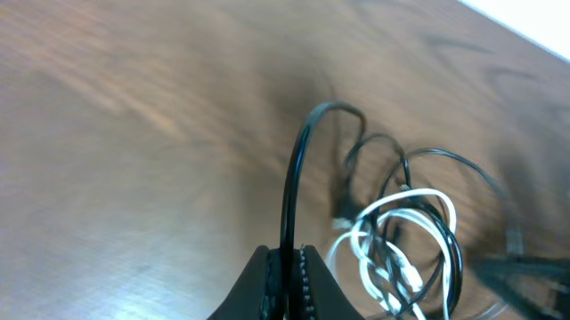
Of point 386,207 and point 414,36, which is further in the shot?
point 414,36

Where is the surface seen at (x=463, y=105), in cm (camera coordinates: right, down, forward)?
(21.6, -6.7, 35.1)

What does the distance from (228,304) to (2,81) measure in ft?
0.98

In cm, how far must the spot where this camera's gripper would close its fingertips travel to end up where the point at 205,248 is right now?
16.6

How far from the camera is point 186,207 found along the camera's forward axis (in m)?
0.25

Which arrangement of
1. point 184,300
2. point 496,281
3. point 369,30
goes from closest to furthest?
1. point 184,300
2. point 496,281
3. point 369,30

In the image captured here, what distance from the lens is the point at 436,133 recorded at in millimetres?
330

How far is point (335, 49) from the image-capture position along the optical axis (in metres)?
0.33

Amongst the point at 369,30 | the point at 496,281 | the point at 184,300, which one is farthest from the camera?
the point at 369,30

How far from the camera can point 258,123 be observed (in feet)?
0.92

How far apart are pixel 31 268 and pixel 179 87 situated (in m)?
0.18

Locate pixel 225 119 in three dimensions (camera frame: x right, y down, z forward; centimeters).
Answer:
(-5.8, -3.9, 27.4)

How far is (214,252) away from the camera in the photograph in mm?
242

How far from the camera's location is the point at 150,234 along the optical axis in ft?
0.77

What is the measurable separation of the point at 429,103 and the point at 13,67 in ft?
1.34

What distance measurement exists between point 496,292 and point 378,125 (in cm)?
18.9

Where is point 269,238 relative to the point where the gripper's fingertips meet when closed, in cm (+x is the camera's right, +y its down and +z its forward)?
(-1.5, 3.6, 16.1)

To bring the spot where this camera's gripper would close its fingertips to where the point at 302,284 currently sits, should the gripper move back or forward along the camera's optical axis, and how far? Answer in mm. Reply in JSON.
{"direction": "back", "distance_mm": 20}

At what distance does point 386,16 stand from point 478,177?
0.22 metres

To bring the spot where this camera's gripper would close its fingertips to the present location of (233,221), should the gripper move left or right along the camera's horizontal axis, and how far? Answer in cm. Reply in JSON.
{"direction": "left", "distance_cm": 4.6}

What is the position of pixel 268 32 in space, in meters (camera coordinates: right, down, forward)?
(-0.020, -0.138, 0.310)

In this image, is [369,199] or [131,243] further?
[369,199]

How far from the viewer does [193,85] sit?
0.901 feet

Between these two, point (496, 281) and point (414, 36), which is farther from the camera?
point (414, 36)

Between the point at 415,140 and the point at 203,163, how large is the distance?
227 mm

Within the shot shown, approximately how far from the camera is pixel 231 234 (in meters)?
0.25

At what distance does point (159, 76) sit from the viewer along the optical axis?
269mm
